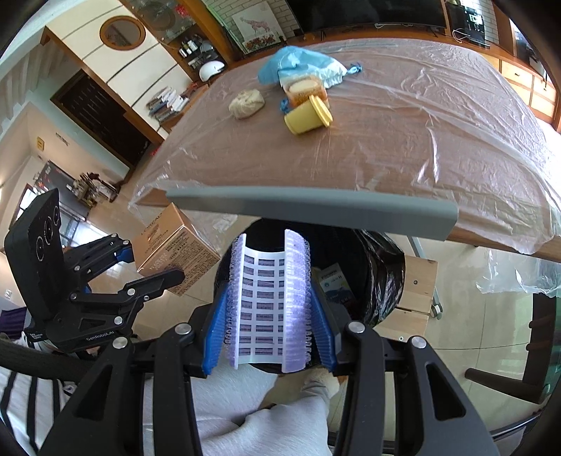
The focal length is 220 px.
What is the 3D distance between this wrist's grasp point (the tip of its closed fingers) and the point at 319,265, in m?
0.292

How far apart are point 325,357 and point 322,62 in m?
0.317

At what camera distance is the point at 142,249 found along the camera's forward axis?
164 mm

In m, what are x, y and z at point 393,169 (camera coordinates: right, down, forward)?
(0.102, -0.056, 0.153)

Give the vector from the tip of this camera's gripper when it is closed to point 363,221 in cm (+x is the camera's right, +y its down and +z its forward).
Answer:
(6.7, -4.8, 1.9)

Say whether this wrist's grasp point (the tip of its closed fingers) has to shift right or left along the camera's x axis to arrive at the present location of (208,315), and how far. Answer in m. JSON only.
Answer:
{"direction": "left", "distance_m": 0.028}

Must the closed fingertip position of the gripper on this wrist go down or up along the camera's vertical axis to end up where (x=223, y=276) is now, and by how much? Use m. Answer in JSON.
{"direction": "down", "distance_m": 0.029}

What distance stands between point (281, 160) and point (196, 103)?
1.284ft

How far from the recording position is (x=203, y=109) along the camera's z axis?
39.2cm

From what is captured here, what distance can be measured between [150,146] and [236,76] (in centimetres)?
314.1

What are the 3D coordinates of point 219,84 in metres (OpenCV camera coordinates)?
(-0.132, -0.394, 0.448)

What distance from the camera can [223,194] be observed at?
0.199 metres

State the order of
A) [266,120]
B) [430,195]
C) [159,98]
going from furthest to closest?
1. [159,98]
2. [266,120]
3. [430,195]

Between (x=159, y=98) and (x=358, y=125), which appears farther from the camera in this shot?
(x=159, y=98)

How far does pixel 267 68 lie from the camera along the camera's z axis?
0.256m

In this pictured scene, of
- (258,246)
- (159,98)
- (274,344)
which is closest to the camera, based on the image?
(274,344)

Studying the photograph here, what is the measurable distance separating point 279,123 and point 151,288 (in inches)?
9.04

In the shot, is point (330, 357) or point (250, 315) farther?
point (250, 315)

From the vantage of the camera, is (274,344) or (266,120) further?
(266,120)

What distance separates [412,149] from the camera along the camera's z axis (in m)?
0.152

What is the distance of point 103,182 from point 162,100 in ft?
7.432

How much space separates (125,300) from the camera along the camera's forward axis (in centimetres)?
13.4

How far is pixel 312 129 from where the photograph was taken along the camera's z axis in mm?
213

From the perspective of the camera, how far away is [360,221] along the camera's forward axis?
5.93 inches

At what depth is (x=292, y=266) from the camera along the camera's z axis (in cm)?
10.7

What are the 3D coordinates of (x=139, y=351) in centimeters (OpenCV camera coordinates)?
(-5.1, 4.5, 6.4)

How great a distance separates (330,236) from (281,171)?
0.581ft
